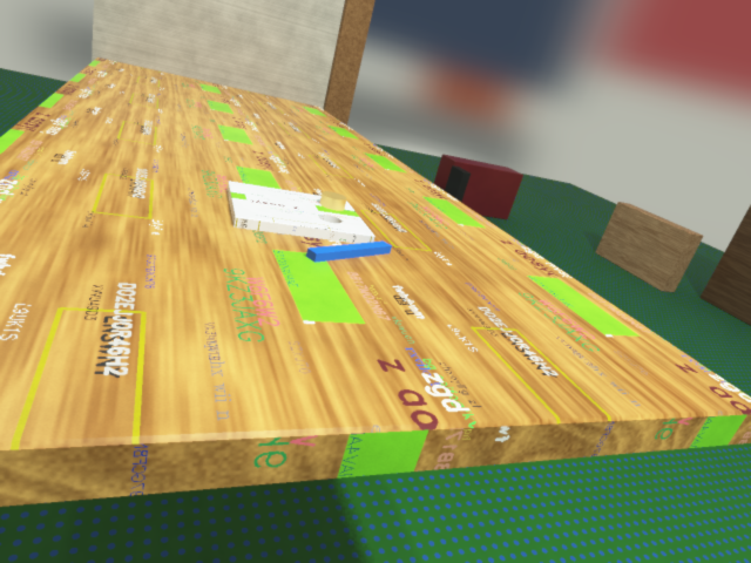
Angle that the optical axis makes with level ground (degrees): 22
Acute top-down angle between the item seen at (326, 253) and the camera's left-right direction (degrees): 45
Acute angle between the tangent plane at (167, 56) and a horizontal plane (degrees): 90
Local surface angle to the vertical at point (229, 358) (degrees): 90
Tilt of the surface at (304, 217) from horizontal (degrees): 0
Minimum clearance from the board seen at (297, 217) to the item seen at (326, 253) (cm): 0.7
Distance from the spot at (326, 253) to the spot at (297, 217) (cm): 7.0
